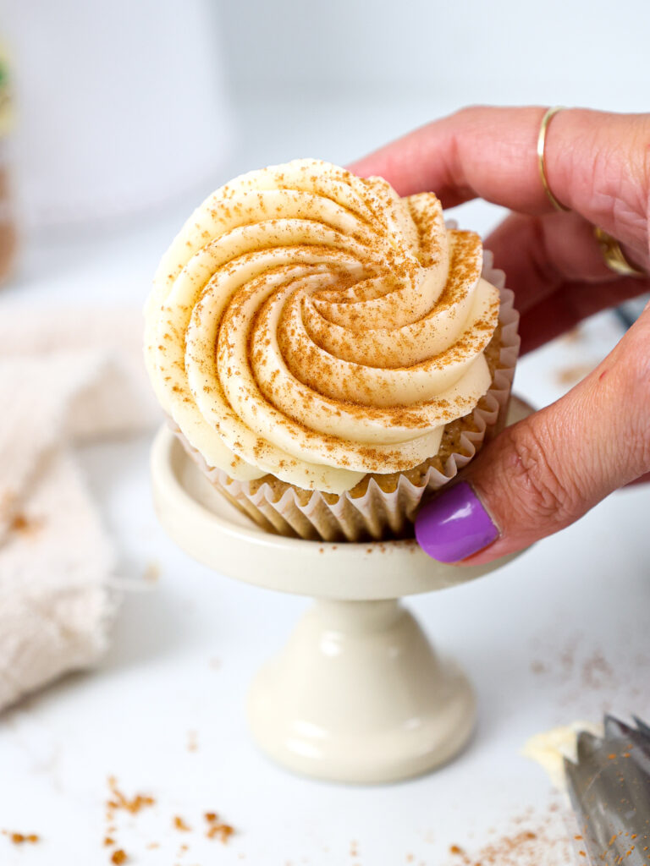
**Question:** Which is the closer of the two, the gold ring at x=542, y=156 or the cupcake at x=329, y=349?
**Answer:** The cupcake is nearer.

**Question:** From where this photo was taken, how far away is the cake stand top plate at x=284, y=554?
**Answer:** 29.7 centimetres.

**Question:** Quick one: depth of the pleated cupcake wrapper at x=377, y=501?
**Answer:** The depth is 29.3 centimetres.

